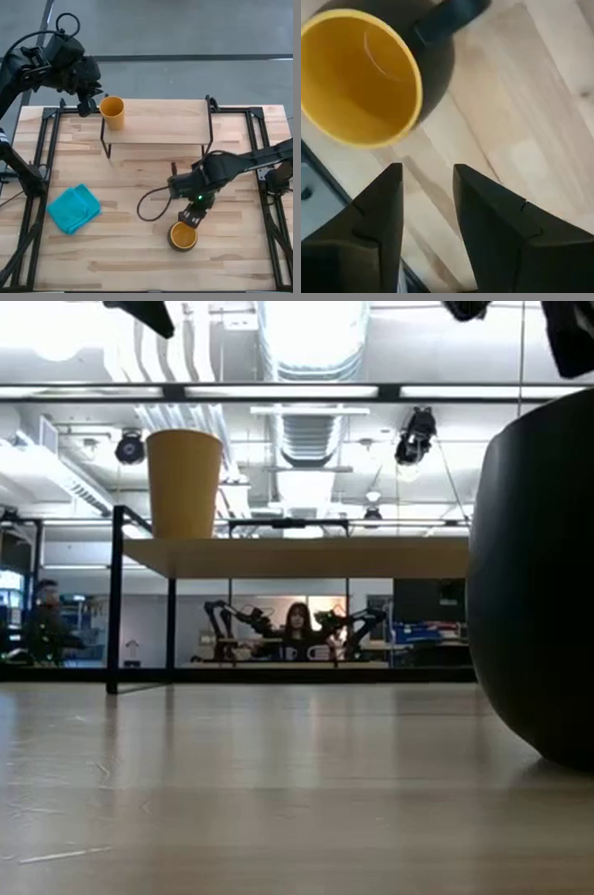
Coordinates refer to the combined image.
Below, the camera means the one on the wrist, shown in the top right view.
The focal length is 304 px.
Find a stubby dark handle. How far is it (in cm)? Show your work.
Pixel: (450, 8)
Edge pixels: (444, 0), (463, 27)
Apparent size = √((463 - 444)² + (27 - 0)²) = 33 px
Real size ≈ 1.8 cm
Depth = focal length · real size / apparent size = 304 · 1.8 / 33 = 16.6 cm
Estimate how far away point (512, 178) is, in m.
0.307
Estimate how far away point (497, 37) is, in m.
0.246
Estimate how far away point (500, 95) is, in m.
0.269
